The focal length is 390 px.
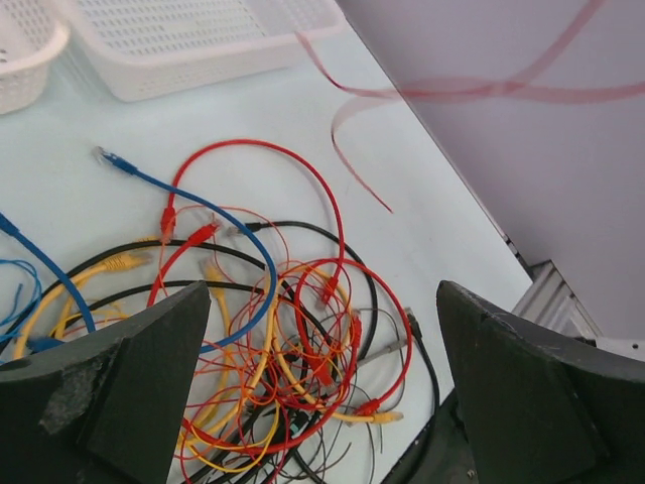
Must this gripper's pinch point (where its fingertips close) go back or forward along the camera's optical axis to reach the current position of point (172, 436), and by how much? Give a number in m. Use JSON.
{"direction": "back", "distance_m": 0.034}

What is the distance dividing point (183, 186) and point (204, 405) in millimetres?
237

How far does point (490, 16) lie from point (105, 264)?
2.225 ft

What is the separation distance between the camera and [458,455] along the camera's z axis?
0.476 metres

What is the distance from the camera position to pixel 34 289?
0.324 metres

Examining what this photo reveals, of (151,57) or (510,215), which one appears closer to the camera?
(151,57)

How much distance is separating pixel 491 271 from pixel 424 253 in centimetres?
14.5

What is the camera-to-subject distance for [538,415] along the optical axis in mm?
79

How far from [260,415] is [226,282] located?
5.30 inches

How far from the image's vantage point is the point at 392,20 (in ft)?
2.480

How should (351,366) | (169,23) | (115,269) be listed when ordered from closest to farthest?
1. (115,269)
2. (351,366)
3. (169,23)

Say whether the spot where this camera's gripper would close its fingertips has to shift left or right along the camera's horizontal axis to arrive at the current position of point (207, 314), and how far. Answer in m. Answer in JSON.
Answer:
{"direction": "left", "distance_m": 0.043}

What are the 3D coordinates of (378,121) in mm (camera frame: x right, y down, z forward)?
(88, -208, 663)

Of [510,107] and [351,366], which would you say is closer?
[351,366]

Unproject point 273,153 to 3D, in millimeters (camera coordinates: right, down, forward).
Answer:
(-70, -121, 524)

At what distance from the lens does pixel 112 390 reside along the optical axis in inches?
3.26

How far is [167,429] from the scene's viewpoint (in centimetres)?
11.1

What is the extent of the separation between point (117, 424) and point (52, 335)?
30.4 centimetres

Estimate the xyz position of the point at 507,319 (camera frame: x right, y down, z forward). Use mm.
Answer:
(48, 20, 105)

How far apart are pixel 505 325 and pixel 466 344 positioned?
0.073 ft

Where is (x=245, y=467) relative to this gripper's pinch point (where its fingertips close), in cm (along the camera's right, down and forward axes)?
(-6.7, 17.1, 18.2)

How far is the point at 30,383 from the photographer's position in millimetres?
60

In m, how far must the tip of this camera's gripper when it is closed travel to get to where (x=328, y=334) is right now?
0.291

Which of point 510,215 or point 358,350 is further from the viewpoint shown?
point 510,215

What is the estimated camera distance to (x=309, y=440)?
0.401 m

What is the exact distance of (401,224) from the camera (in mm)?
593

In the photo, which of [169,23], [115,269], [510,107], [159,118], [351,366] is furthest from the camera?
[510,107]
